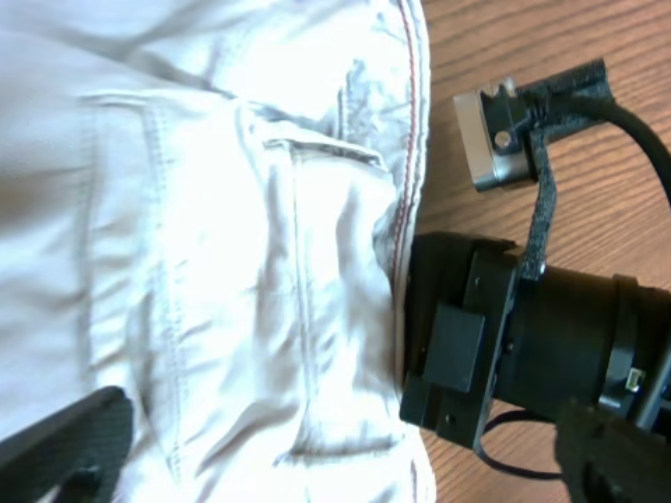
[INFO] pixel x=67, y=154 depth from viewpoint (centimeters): 17.9
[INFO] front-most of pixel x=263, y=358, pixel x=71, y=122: pixel x=71, y=122
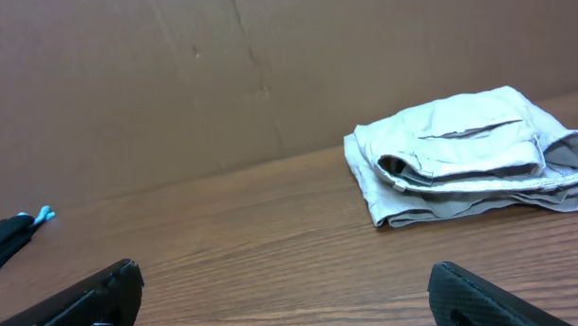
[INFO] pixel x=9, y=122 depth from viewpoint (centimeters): 66.0
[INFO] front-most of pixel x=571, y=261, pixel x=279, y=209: pixel x=571, y=261
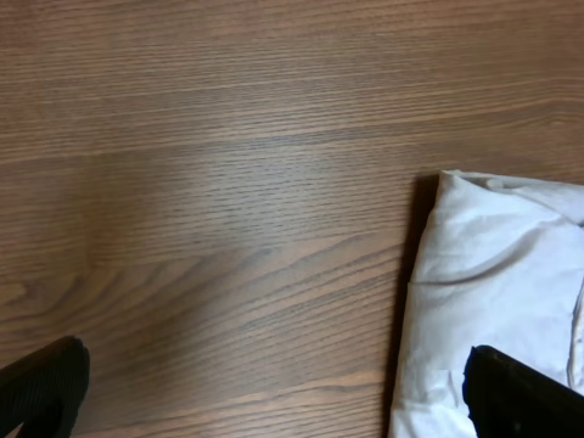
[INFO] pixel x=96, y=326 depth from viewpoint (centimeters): 30.1
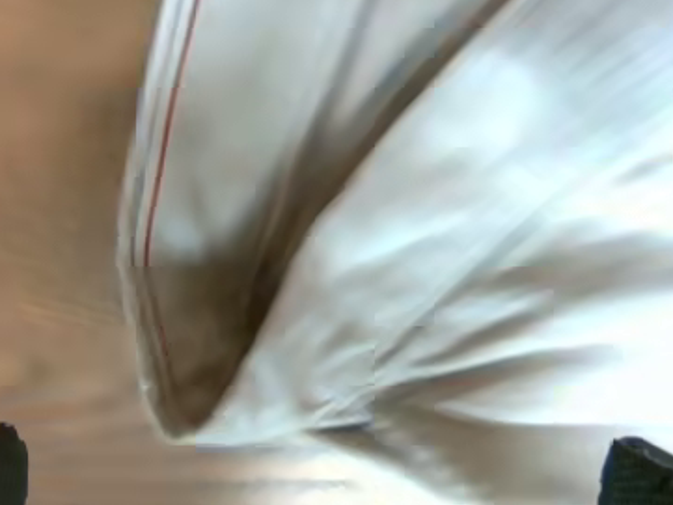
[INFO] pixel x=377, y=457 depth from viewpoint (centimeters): 19.2
